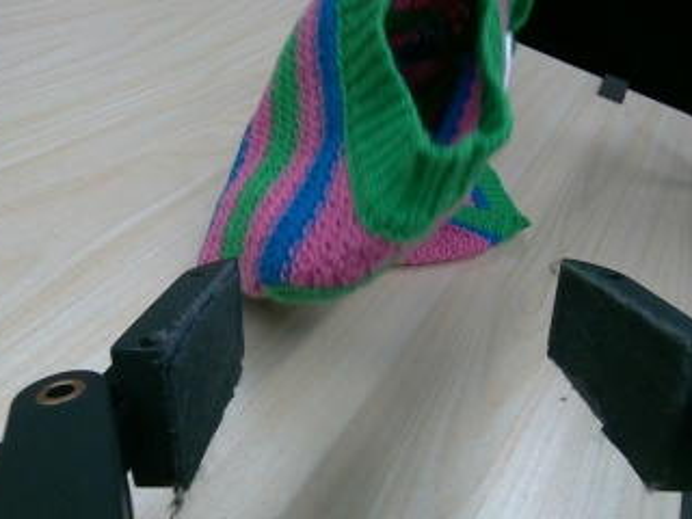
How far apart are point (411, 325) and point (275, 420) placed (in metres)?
0.065

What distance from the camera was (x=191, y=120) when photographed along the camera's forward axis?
252 millimetres

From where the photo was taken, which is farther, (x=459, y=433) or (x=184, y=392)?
(x=459, y=433)

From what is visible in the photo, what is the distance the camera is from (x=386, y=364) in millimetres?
170

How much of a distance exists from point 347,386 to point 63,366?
3.62 inches

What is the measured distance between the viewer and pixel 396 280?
19.9 centimetres

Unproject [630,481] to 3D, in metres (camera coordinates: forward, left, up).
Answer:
(0.155, -0.096, -0.075)

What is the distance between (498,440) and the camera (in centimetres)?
15.7

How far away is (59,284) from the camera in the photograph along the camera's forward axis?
0.560ft

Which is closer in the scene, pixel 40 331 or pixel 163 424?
pixel 163 424

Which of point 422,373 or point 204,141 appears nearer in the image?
point 422,373

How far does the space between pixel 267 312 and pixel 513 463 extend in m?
0.100

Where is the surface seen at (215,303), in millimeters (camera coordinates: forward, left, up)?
(83, 23, -8)

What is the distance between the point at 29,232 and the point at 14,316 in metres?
0.040

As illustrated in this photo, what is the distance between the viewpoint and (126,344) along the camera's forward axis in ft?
0.218

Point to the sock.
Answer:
(353, 163)

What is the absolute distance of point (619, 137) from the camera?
0.325 m

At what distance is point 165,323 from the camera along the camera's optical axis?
0.072 m
